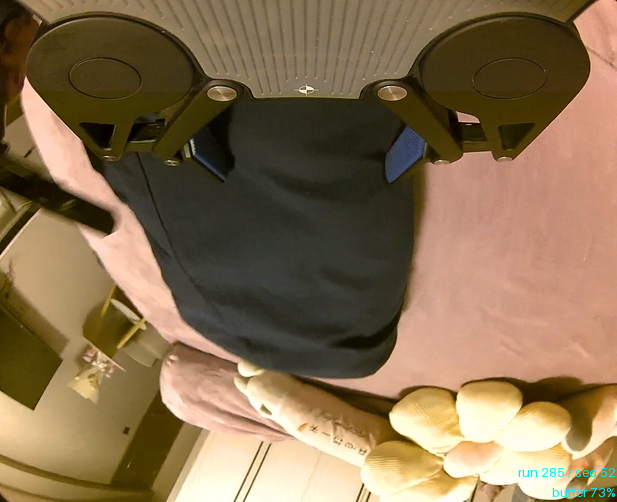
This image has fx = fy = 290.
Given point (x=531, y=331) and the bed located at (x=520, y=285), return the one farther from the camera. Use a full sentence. Comparing how far point (x=531, y=331) and the bed located at (x=520, y=285) are from the camera, the farther is point (x=531, y=331).
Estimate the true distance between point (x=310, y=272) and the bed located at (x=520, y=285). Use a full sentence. Measured point to point, point (x=310, y=272) and the bed located at (x=520, y=285) are 24.7 cm apart.
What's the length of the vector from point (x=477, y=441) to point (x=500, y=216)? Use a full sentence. Measured point to point, point (x=477, y=441) and point (x=500, y=216) are 54.1 cm apart.
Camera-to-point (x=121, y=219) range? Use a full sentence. Seen from the camera, point (x=121, y=219) lies at a depth of 44.7 cm.
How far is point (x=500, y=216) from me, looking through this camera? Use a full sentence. The camera sees point (x=500, y=216) at a depth of 21.5 cm.
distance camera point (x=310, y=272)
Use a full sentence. The camera's distance to point (x=310, y=272) comes out to 18.9 cm.
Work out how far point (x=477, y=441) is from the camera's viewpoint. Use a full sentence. By my estimate, point (x=477, y=441) is 43.8 cm from the camera.
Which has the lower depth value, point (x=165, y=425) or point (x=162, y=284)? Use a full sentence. Point (x=165, y=425) and point (x=162, y=284) differ in depth, and the closer of them is point (x=162, y=284).
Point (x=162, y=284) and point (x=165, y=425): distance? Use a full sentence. distance from point (x=162, y=284) to point (x=165, y=425) is roughly 344.0 cm
